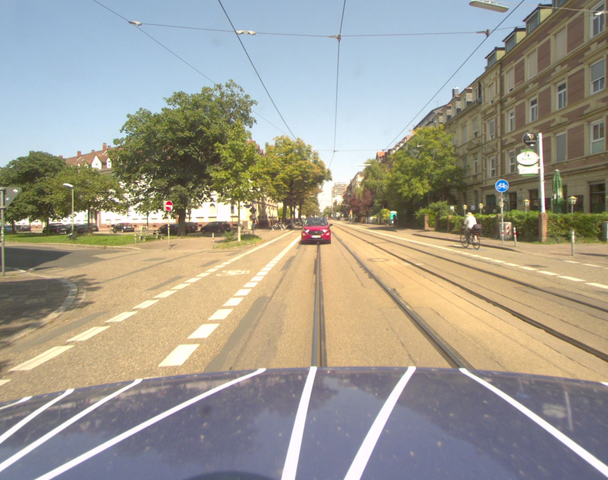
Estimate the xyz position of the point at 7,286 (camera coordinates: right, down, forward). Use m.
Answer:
(-8.43, 1.31, 8.75)

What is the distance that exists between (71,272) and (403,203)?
31.9 metres

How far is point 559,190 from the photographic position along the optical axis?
1694 cm

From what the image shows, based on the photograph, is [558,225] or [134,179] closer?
[558,225]

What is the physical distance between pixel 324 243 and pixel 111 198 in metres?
24.3

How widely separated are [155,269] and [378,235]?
18.9m

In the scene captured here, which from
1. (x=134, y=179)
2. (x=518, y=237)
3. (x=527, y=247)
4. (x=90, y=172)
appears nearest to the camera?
(x=527, y=247)

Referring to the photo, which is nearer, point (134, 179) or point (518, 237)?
point (518, 237)

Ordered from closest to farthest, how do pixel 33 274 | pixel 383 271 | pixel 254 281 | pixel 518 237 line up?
pixel 254 281
pixel 383 271
pixel 33 274
pixel 518 237

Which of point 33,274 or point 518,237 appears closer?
point 33,274

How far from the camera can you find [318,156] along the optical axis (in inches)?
1537

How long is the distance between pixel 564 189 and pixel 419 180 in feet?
41.0

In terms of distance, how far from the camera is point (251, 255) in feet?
44.0

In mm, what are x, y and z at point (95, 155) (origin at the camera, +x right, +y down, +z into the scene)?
(-38101, -15717, 54127)

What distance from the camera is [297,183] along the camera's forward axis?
37076 millimetres

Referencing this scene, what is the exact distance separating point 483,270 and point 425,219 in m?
22.7

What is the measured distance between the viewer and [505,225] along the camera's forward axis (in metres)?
15.9

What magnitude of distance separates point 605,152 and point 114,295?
24.8 m

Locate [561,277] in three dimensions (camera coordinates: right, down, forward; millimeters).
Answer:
(6865, 986, 7549)

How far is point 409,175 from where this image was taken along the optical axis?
3068 cm

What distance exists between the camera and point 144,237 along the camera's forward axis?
21.2m

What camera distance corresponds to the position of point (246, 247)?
17282 millimetres

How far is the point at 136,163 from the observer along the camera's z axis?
24.4 metres
